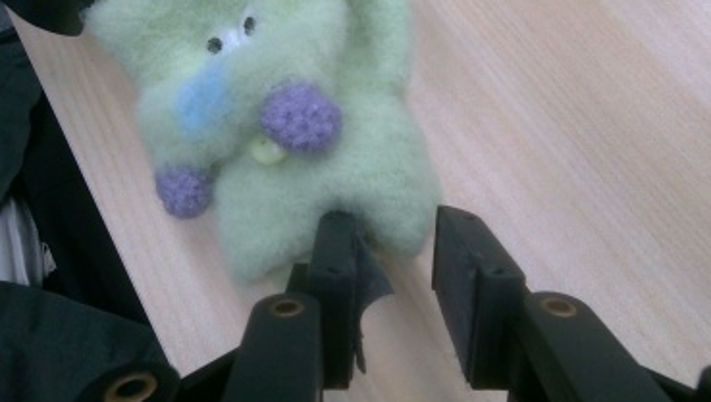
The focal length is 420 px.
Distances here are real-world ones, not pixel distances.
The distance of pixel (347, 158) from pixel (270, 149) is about 0.022 metres.
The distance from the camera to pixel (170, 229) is 0.142 metres.
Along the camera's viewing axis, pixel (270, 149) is 0.122 metres out.
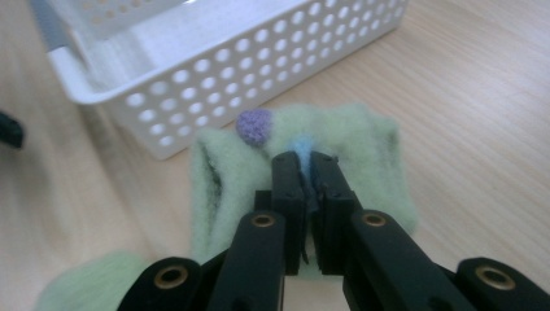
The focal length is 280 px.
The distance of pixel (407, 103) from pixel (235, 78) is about 0.145 metres.
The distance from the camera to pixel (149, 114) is 0.179 metres.
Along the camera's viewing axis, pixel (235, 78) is 0.199 metres out.
